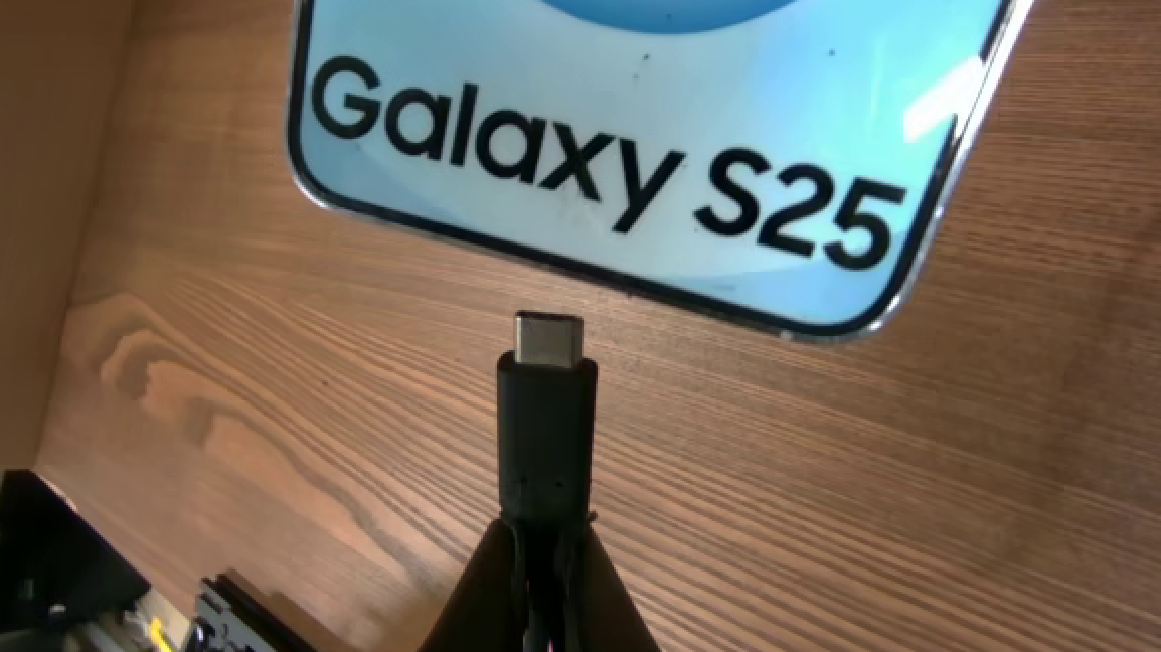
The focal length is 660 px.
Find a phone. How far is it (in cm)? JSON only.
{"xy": [673, 121], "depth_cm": 6.4}
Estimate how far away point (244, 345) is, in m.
0.55
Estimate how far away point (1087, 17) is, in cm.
26.2
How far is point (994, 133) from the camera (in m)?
0.27
